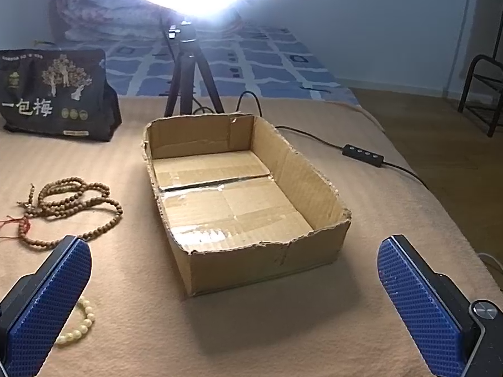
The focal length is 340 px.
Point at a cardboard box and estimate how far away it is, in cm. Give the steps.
Position in the image: (248, 211)
Opposite edges: (160, 211), (319, 173)
Span in the image = sqrt((319 - 160)^2 + (211 - 173)^2) = 163 px
Actual span: about 19.1 cm
Depth = focal length * actual span / span in the image = 340 * 19.1 / 163 = 39.8 cm
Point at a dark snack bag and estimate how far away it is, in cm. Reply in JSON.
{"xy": [45, 91], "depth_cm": 51.3}
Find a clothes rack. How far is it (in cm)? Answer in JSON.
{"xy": [496, 116], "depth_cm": 141.1}
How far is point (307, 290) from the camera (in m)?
0.306
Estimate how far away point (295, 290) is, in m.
0.306
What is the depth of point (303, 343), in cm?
25.3
